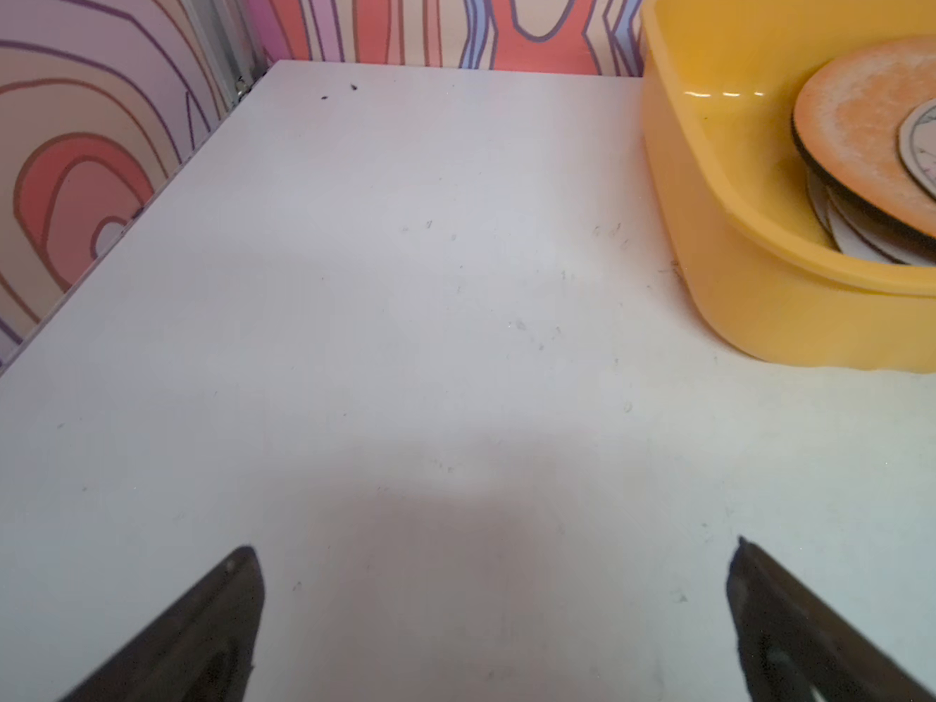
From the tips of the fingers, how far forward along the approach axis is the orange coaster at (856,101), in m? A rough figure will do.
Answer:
0.25 meters
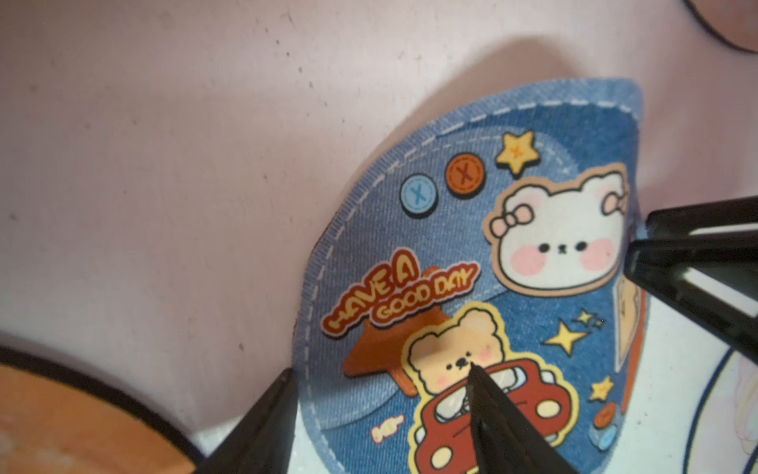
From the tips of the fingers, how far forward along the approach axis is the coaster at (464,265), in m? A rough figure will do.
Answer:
0.02 meters
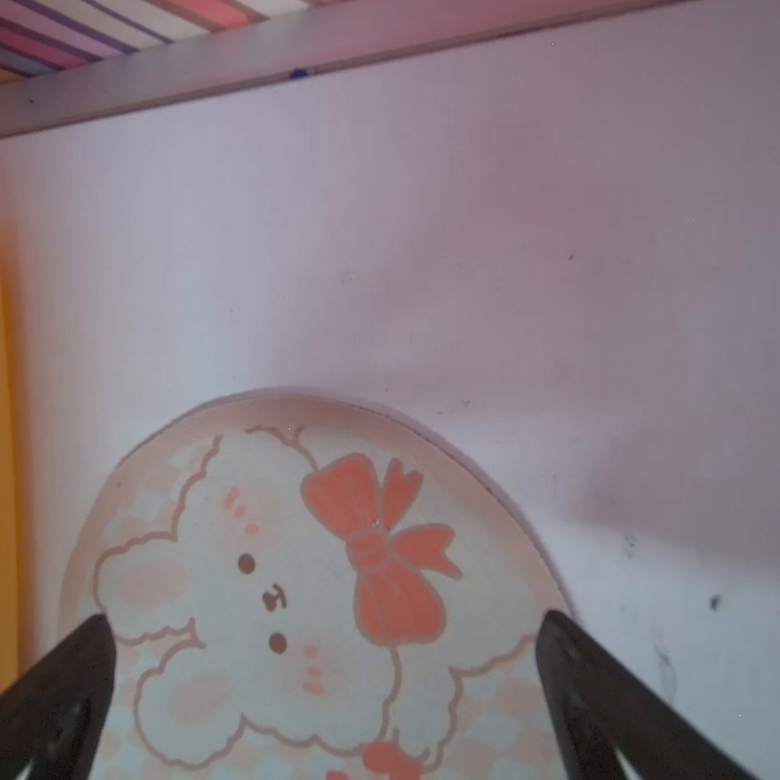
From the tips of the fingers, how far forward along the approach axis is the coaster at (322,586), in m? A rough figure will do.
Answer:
0.03 meters
